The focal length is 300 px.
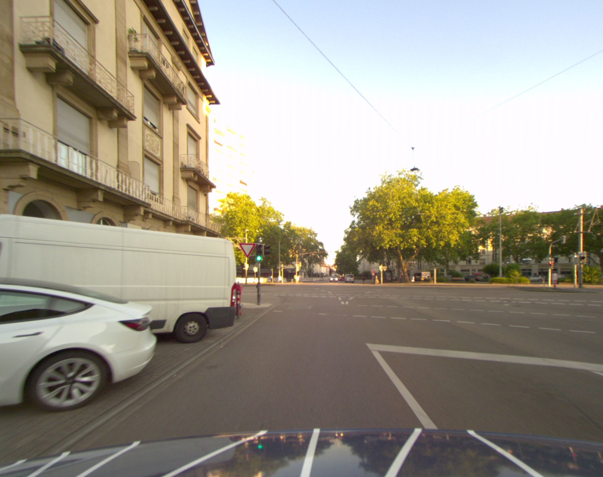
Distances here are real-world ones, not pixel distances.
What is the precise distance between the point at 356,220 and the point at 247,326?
159 ft

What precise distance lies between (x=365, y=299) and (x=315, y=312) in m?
6.92

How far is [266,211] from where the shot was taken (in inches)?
2852

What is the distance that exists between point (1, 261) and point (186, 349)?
3277 mm

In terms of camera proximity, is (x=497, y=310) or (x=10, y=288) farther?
(x=497, y=310)

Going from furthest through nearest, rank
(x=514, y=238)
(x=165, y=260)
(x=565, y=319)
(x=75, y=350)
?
1. (x=514, y=238)
2. (x=565, y=319)
3. (x=165, y=260)
4. (x=75, y=350)

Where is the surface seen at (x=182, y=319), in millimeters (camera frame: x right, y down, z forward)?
(-2501, 1728, 6328)

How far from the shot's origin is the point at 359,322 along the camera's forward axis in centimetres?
995

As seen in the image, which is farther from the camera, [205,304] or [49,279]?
[205,304]

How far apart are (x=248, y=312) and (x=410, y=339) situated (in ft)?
24.6

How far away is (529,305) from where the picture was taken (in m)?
14.4

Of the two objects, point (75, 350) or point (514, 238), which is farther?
point (514, 238)

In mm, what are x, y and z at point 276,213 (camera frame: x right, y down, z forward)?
(-5649, -5717, 74508)

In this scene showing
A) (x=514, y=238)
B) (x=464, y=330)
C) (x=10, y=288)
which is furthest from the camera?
(x=514, y=238)

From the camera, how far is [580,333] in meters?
7.86

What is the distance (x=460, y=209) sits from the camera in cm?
4851

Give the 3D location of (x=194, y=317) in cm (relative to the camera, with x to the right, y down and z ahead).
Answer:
(-230, 172, 647)

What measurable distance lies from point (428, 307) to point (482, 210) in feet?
252

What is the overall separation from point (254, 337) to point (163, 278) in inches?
116

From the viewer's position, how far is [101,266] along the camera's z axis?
5637mm

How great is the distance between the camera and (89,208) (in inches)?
457

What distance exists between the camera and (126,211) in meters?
14.1

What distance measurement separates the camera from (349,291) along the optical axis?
26.0 meters
